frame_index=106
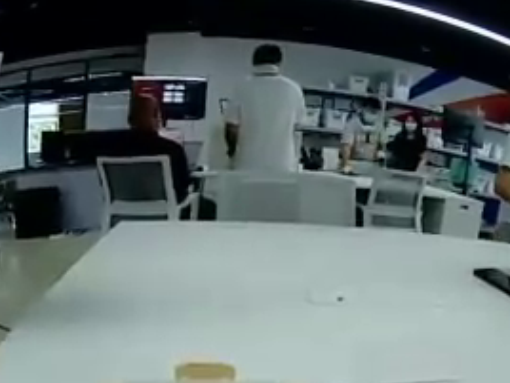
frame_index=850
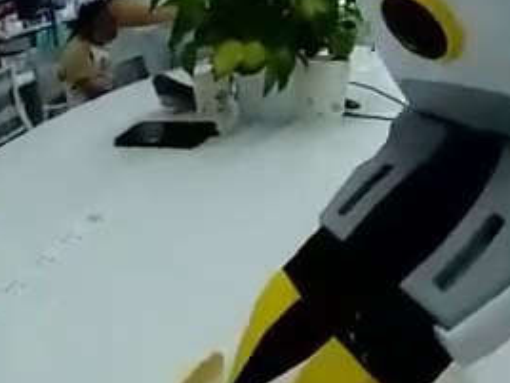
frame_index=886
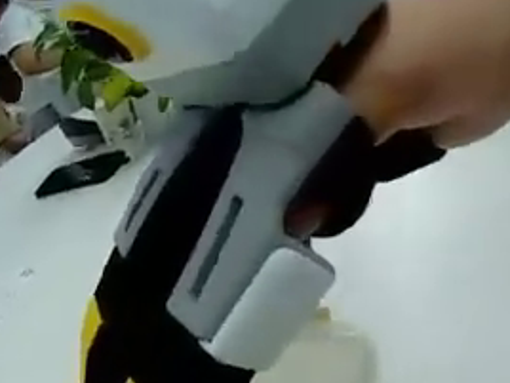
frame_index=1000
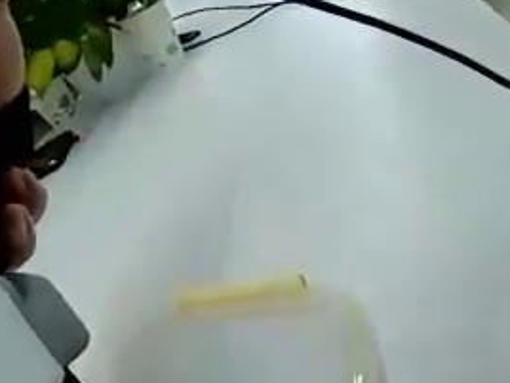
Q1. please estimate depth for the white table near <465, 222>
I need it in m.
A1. 0.23

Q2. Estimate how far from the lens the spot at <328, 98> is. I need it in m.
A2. 0.38

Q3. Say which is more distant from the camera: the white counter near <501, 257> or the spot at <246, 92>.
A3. spot at <246, 92>

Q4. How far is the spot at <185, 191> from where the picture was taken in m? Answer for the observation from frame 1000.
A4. 0.35

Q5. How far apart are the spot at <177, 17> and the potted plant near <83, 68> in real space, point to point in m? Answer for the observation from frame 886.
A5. 0.61

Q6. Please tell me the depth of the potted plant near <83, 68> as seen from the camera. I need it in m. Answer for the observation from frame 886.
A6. 0.60

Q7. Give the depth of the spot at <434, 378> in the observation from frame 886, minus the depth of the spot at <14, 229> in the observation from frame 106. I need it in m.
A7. -3.90

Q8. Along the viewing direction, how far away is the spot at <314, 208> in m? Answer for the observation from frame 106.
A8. 1.31

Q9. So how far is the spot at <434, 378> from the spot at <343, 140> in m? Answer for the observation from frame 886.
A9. 0.18

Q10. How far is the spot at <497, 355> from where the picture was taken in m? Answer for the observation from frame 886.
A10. 0.20

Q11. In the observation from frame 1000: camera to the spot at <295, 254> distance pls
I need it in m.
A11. 0.26

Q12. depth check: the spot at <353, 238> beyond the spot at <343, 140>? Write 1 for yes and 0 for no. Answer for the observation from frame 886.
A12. 1

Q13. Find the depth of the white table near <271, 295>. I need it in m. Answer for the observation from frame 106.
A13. 0.63

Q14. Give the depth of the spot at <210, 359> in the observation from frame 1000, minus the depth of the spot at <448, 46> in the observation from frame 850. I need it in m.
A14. 0.13

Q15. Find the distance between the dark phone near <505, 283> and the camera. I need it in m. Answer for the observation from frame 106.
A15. 0.76

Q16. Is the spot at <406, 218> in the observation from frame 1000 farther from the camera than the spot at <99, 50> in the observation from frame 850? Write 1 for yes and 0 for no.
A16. 0

